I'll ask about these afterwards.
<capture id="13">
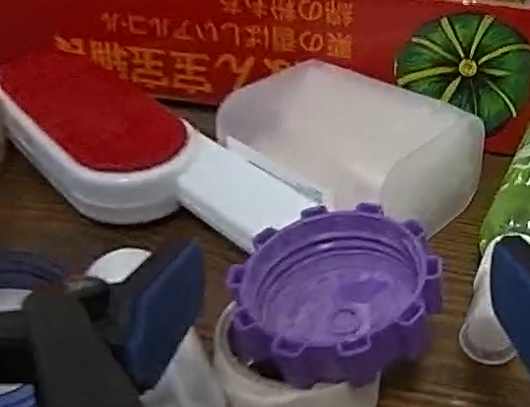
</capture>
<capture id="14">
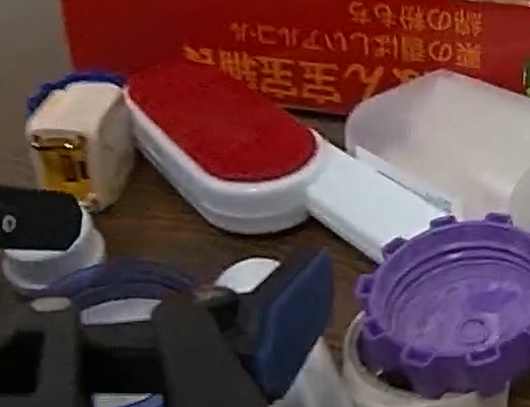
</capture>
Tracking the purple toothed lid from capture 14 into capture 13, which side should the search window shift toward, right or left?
left
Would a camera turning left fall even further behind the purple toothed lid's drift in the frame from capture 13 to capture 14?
yes
